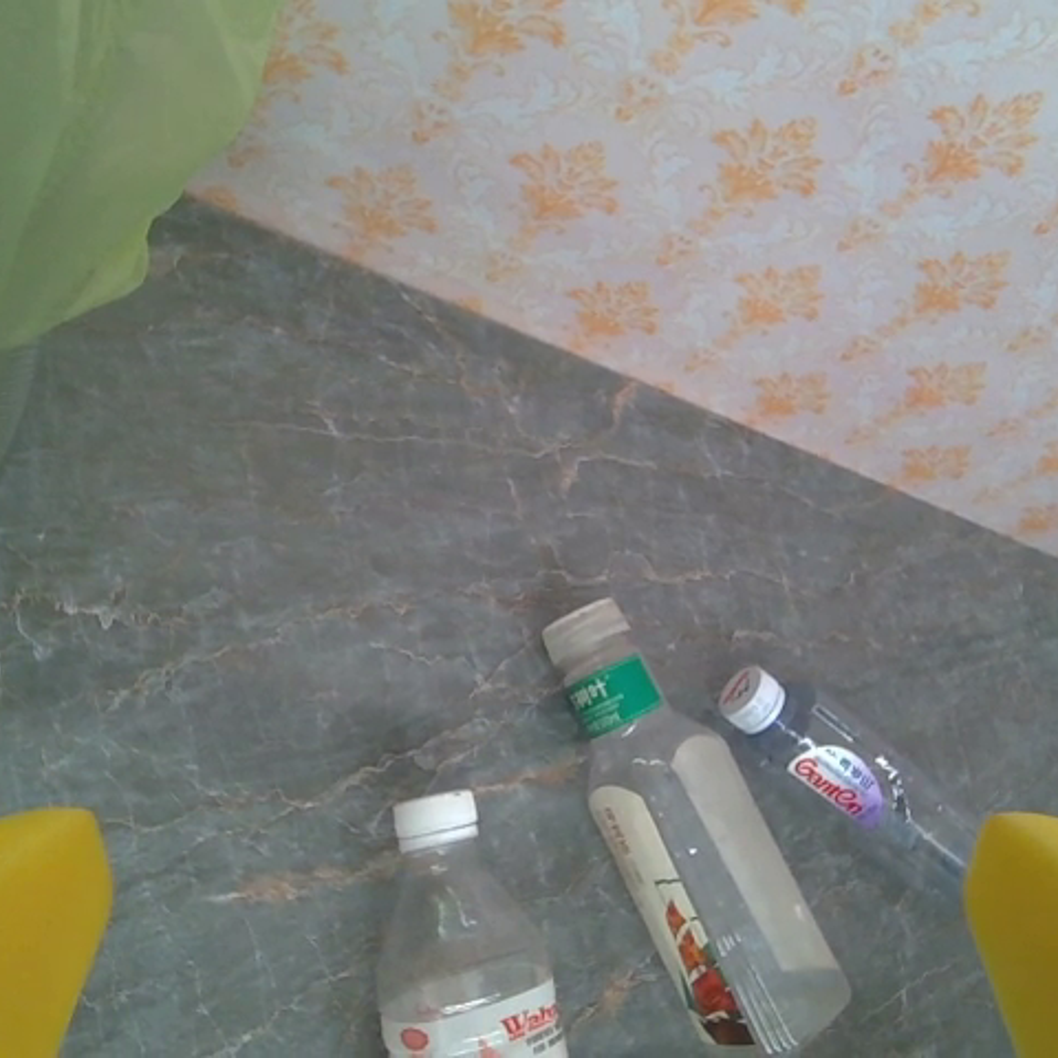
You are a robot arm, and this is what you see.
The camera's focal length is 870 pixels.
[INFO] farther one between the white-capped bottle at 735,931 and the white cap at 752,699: white cap
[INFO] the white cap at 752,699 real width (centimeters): 3.1
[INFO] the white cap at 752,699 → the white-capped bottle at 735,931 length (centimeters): 11.9
